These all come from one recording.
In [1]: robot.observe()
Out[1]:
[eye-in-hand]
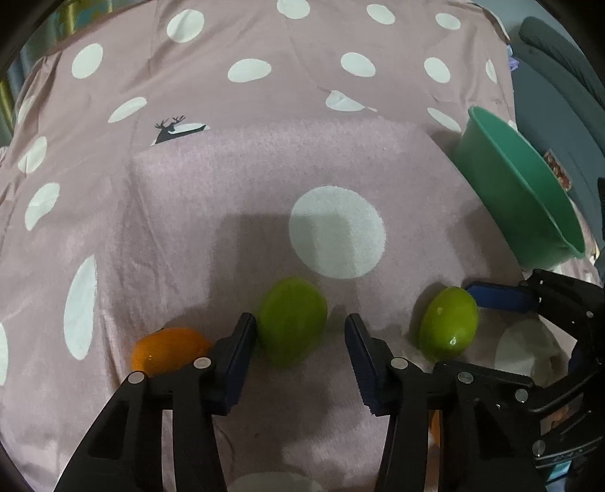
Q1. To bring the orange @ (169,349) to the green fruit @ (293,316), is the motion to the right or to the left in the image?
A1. right

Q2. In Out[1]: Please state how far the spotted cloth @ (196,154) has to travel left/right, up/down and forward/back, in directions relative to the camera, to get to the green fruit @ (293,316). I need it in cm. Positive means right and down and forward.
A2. (8, 11, -5)

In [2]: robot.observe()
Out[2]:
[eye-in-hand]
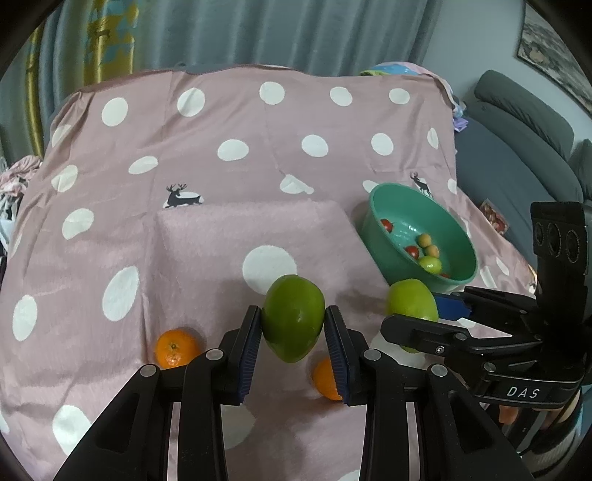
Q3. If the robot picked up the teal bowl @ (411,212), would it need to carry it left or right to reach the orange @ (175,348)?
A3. left

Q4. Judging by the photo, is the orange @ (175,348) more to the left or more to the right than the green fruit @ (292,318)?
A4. left

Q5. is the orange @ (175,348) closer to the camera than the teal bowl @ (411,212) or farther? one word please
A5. closer

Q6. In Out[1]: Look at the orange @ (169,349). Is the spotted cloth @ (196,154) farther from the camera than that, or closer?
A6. farther

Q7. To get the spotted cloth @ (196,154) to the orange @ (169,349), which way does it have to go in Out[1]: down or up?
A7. down

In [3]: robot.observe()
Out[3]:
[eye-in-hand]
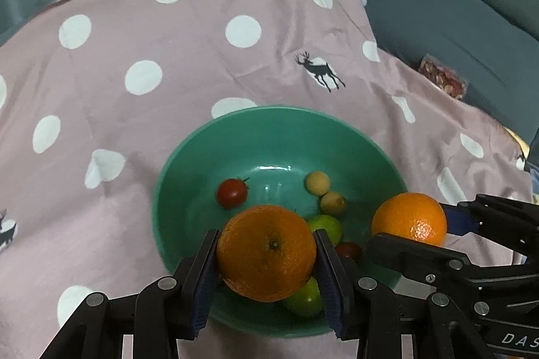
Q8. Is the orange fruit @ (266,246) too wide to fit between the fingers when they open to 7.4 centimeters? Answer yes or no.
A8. no

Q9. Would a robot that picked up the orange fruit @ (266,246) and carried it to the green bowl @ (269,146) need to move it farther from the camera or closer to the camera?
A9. farther

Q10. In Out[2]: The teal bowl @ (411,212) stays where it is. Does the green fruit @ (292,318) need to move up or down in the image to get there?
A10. up

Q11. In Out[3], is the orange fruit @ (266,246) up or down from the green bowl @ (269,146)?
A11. down

